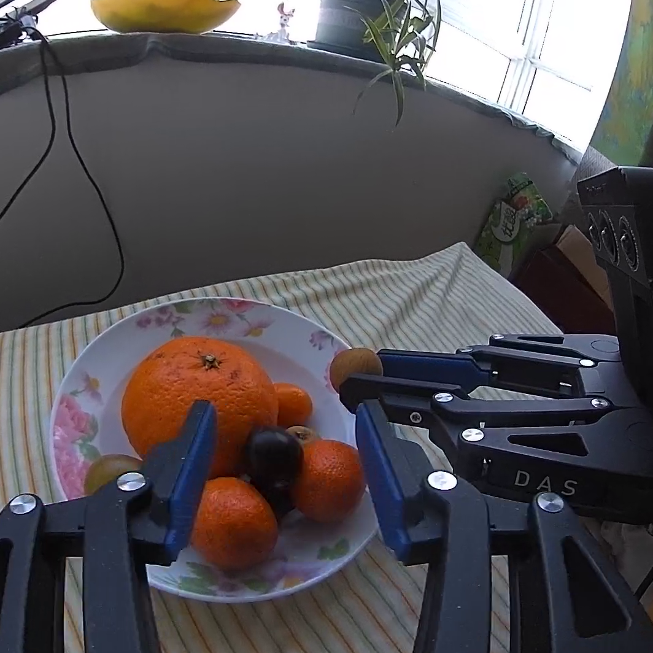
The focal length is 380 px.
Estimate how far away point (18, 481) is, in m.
0.150
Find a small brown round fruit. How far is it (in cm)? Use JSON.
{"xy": [356, 359], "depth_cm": 16.8}
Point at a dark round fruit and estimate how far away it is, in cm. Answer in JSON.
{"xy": [275, 454], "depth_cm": 14.4}
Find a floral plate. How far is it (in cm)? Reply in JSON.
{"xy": [292, 345], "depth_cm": 23.5}
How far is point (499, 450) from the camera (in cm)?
9.0
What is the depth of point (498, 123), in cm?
58.5
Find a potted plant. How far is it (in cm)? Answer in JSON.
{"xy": [380, 13], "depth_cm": 34.6}
